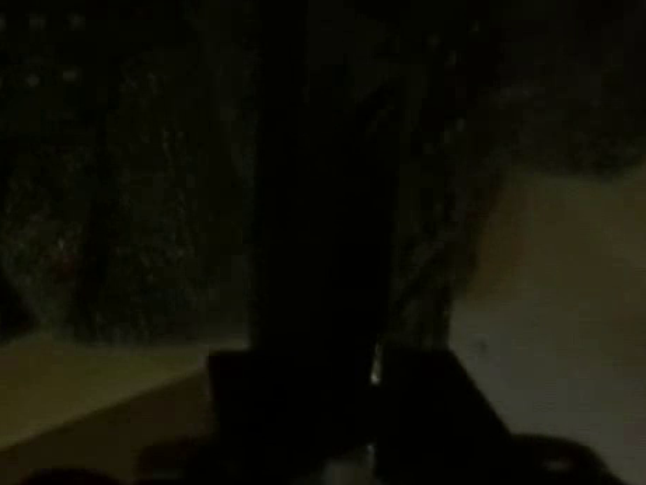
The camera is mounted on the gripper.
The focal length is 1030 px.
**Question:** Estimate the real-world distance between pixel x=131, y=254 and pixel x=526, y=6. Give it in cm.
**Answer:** 15 cm

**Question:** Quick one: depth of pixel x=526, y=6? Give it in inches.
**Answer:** Roughly 13 in from the viewpoint.

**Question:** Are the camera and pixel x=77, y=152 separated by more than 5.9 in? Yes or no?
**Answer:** yes

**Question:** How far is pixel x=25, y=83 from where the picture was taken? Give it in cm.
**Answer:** Its depth is about 28 cm.

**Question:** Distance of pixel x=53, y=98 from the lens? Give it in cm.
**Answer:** Roughly 29 cm.

